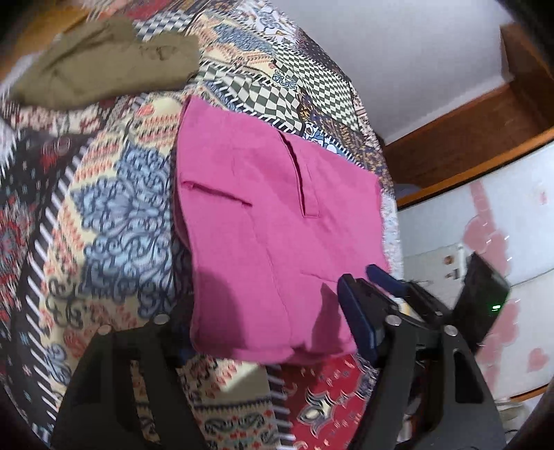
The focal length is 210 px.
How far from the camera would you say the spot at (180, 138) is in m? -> 0.125
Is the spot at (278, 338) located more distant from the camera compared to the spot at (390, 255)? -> nope
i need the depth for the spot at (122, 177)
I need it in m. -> 0.109
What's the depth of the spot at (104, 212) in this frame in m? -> 0.093
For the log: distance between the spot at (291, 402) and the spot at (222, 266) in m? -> 0.091
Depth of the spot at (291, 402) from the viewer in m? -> 0.092
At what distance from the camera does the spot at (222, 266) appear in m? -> 0.104
